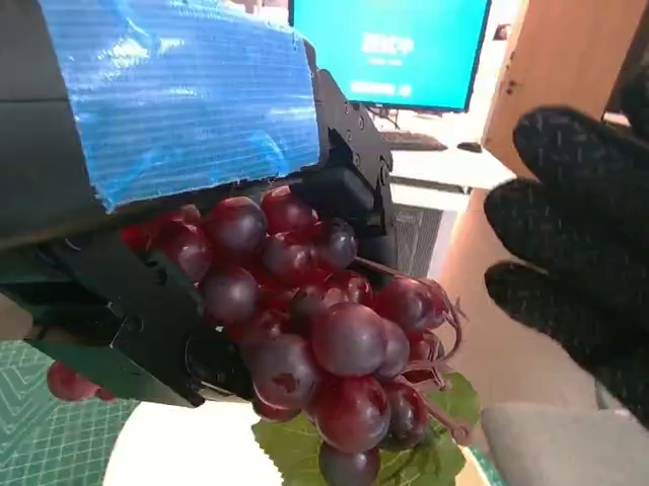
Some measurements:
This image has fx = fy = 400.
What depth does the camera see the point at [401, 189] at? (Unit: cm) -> 119.1 cm from the camera.
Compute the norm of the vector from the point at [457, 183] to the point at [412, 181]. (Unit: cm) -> About 13.2 cm.
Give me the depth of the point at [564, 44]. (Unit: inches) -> Maybe 116.3 in.
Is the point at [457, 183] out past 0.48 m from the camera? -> yep
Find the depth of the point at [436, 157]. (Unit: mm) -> Close to 1248 mm.
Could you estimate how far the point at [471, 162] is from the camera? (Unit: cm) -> About 123.4 cm.
